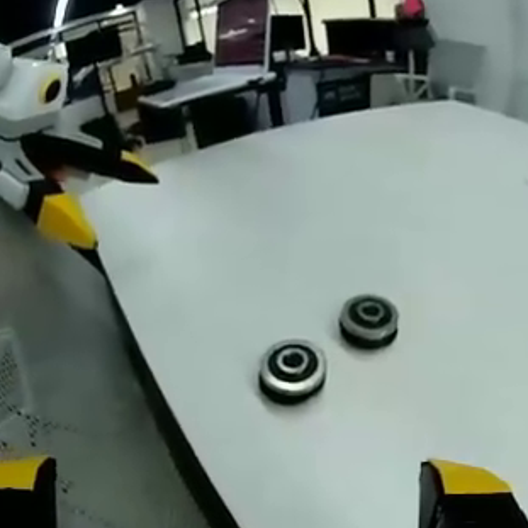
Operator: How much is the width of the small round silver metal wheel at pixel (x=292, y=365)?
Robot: around 40 mm
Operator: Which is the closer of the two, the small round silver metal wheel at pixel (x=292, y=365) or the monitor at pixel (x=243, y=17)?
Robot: the small round silver metal wheel
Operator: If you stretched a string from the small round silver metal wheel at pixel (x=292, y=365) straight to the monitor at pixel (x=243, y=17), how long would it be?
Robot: around 824 mm
